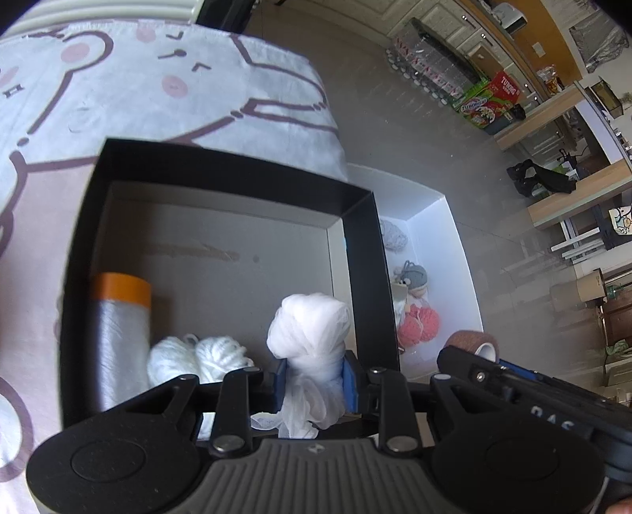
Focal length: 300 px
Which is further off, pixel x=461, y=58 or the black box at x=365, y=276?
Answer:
pixel x=461, y=58
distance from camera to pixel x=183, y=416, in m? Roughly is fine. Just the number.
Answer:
0.07
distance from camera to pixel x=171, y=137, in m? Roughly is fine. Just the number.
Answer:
0.22
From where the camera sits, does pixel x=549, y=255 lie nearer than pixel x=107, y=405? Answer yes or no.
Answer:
No.
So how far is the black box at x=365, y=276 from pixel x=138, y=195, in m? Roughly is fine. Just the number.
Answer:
0.19
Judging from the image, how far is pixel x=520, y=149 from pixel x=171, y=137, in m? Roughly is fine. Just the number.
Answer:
2.39
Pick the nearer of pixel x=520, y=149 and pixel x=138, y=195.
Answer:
pixel x=138, y=195
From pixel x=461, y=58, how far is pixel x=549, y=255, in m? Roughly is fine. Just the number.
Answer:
1.16
